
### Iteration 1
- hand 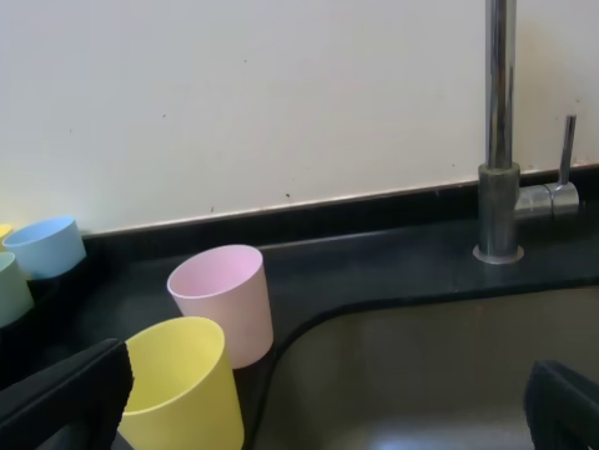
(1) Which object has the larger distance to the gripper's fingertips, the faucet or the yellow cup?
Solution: the faucet

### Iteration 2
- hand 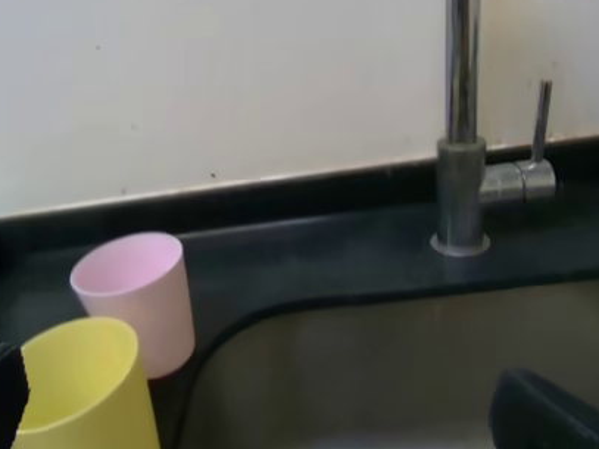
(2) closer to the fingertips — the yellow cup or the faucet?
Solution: the yellow cup
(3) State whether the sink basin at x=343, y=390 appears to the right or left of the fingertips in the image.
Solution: right
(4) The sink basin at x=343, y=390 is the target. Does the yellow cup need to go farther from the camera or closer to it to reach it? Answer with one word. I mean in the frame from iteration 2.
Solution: farther
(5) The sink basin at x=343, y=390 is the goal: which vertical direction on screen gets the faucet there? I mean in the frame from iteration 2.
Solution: down
